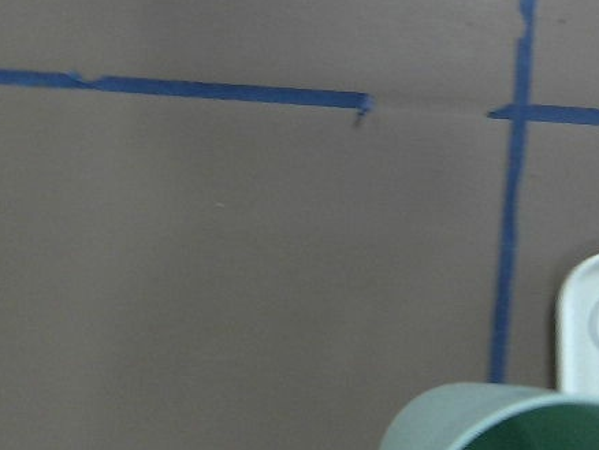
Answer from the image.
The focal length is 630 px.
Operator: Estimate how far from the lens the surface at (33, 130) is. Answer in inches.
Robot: 15.7 in
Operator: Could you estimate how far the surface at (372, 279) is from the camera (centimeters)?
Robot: 37.6 cm
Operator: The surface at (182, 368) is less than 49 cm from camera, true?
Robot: Yes
